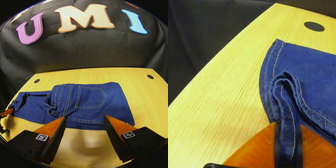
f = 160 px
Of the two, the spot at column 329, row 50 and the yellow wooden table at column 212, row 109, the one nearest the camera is the yellow wooden table at column 212, row 109.
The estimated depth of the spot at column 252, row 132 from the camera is 151 millimeters.
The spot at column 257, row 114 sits 166 millimeters from the camera.
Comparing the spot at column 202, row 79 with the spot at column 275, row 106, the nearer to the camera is the spot at column 275, row 106.
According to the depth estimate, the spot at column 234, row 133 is 149 millimeters from the camera.
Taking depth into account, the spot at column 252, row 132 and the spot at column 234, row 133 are 18 millimeters apart.
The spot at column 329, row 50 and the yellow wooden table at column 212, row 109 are 228 millimeters apart.
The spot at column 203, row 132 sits 148 millimeters from the camera.
